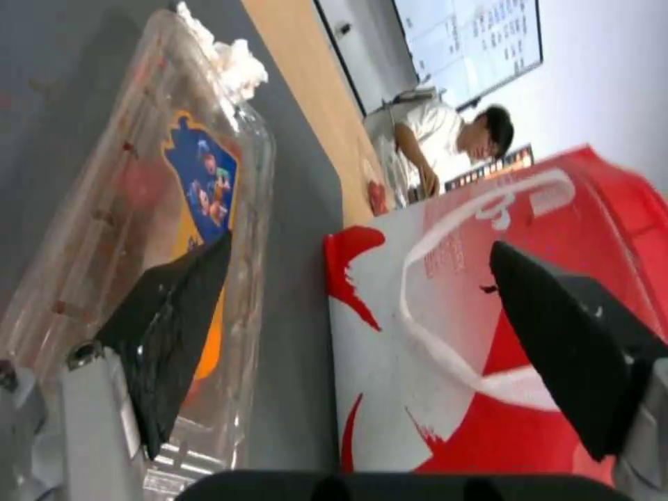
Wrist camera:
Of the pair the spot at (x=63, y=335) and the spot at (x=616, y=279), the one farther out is the spot at (x=616, y=279).
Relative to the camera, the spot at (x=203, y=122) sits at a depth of 26.2 centimetres.
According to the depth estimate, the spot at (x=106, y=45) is 20.0 centimetres from the camera.
